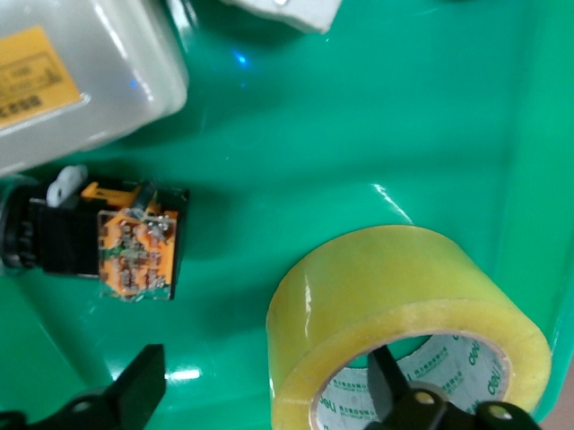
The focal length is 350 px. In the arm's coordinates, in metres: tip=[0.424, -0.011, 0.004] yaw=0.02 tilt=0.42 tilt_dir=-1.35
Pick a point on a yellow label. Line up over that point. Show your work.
Yellow label: at (53, 84)
Spot straight below the gripper: (267, 333)
Error right in the image ≈ -0.040 m
Error up in the image ≈ 0.124 m
Image right, in the arm's axes = (cos(yaw), sin(yaw)) = (cos(0.02), sin(0.02)) = (1.000, 0.020)
Image up, in the arm's axes = (-sin(yaw), cos(yaw)) = (-0.020, 1.000)
Move = error right × image right + error up × image up = -0.040 × (1.000, 0.020) + 0.124 × (-0.020, 1.000) = (-0.042, 0.123) m
New position = tip + move = (0.424, -0.011) + (-0.042, 0.123) = (0.382, 0.112) m
Distance to move = √((-0.042)² + 0.123²) = 0.130 m
Lined up already (within 0.02 m)? 0.130 ≥ 0.02, so no
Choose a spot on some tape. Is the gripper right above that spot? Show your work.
Tape: at (385, 287)
Spot straight below the gripper: (267, 333)
Error right in the image ≈ 0.043 m
Error up in the image ≈ 0.052 m
Image right, in the arm's axes = (cos(yaw), sin(yaw)) = (cos(0.02), sin(0.02)) = (1.000, 0.020)
Image up, in the arm's axes = (-sin(yaw), cos(yaw)) = (-0.020, 1.000)
Move = error right × image right + error up × image up = 0.043 × (1.000, 0.020) + 0.052 × (-0.020, 1.000) = (0.042, 0.053) m
New position = tip + move = (0.424, -0.011) + (0.042, 0.053) = (0.466, 0.042) m
Distance to move = √(0.042² + 0.053²) = 0.068 m
Lined up (within 0.02 m)? 0.068 ≥ 0.02, so no
